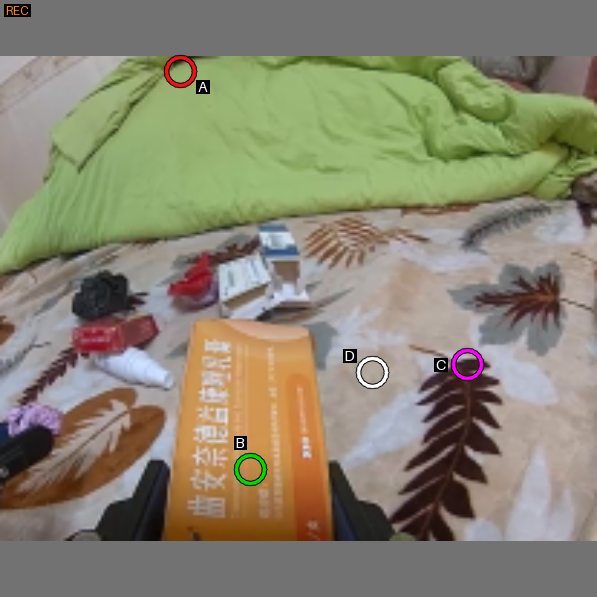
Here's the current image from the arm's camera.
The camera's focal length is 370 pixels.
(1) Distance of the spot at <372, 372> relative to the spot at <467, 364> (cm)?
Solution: 7.2 cm
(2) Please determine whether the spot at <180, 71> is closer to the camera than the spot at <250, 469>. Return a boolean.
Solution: False
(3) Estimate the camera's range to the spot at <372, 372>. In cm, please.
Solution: 26.0 cm
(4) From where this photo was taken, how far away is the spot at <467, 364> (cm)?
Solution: 25.0 cm
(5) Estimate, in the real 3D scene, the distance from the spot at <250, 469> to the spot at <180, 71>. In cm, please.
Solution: 81.7 cm
